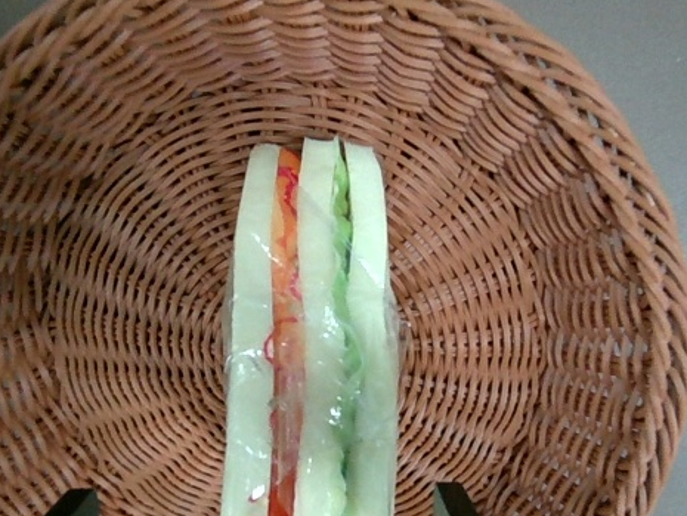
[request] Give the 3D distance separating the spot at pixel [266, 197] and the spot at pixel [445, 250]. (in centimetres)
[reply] 7.9 cm
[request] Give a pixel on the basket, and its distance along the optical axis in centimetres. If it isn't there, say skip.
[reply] [569, 308], 22.4 cm
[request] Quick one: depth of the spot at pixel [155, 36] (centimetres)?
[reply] 19.8 cm
